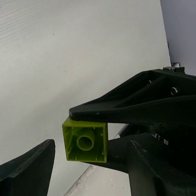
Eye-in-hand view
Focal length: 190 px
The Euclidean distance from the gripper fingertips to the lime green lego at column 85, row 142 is 4 mm.
